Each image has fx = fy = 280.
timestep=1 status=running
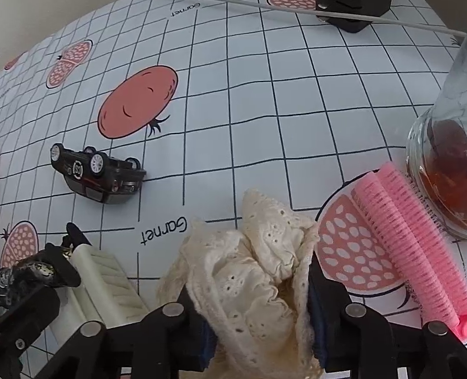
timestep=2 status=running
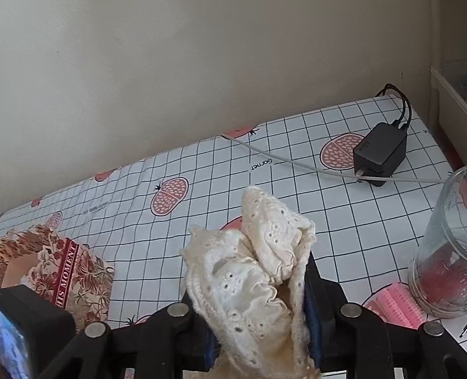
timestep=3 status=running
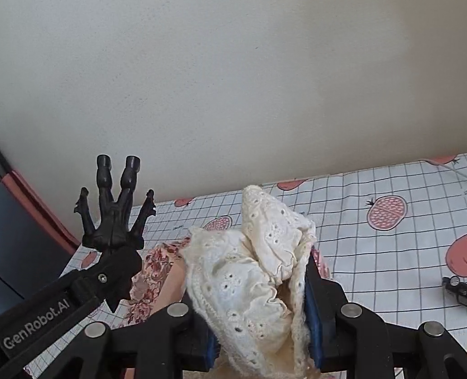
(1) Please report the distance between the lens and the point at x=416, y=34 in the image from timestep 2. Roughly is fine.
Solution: Approx. 330 mm
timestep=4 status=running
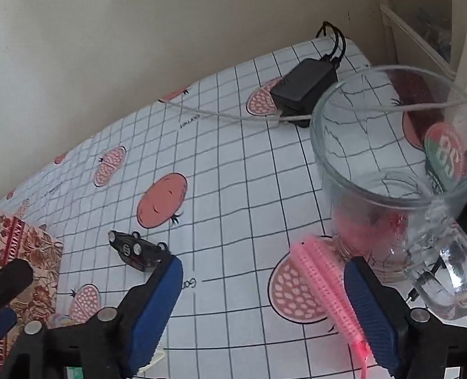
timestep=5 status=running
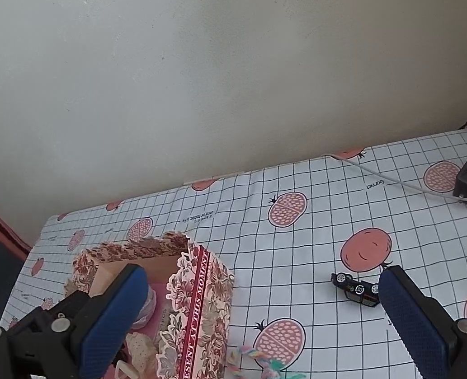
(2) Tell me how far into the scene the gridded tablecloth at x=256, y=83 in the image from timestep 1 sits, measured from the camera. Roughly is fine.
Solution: Approx. 172 mm
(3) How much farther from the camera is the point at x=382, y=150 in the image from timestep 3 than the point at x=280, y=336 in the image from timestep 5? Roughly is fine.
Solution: 186 mm
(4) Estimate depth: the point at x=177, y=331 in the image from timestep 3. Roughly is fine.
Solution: Approx. 76 mm
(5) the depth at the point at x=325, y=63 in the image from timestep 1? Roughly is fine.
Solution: Approx. 166 mm
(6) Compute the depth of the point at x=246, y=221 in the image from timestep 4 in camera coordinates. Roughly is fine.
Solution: Approx. 239 mm
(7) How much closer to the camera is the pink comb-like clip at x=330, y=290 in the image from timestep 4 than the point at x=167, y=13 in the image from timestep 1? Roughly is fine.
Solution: 73 mm
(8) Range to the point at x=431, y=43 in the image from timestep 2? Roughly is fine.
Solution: Approx. 332 mm
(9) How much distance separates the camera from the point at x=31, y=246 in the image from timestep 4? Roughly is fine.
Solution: Approx. 290 mm
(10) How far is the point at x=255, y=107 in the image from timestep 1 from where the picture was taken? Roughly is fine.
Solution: Approx. 165 mm
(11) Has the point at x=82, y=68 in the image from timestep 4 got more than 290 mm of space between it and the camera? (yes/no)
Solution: Yes
